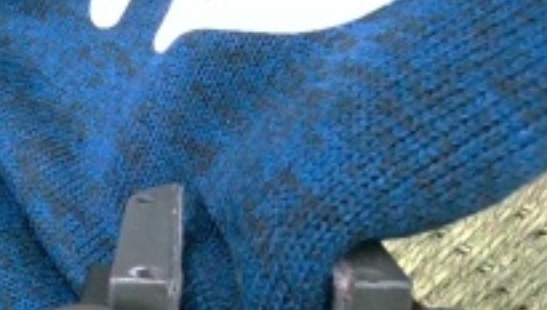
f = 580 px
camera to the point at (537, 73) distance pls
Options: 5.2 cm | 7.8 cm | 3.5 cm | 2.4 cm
7.8 cm
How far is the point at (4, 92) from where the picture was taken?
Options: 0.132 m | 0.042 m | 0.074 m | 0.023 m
0.132 m
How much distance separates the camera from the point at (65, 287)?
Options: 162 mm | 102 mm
102 mm
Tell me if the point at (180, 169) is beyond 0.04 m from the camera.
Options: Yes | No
Yes
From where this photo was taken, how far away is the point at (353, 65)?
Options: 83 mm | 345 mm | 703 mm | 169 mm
83 mm
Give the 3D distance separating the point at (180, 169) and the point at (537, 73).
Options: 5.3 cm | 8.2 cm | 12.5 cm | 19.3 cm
5.3 cm
